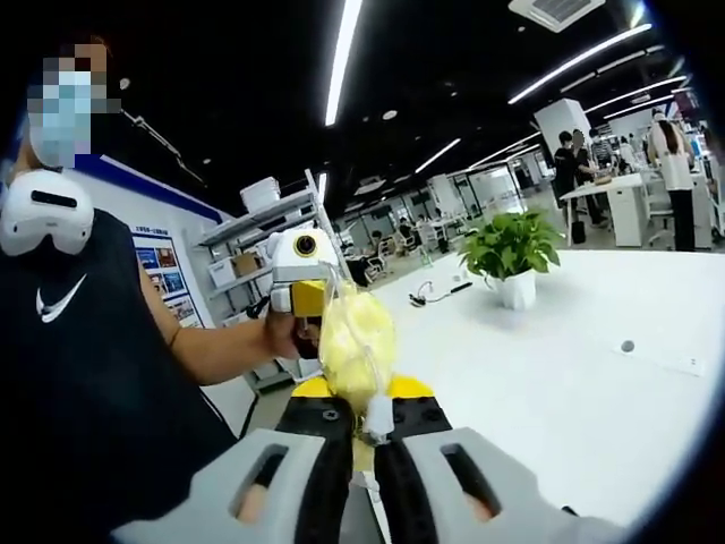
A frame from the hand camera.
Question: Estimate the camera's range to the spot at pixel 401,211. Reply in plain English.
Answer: From the lens, the spot at pixel 401,211 is about 5.91m away.

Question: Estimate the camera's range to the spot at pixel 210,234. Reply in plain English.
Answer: From the lens, the spot at pixel 210,234 is about 2.13m away.

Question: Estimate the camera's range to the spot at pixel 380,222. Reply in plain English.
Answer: From the lens, the spot at pixel 380,222 is about 5.92m away.

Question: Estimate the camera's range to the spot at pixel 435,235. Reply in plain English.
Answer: From the lens, the spot at pixel 435,235 is about 5.84m away.

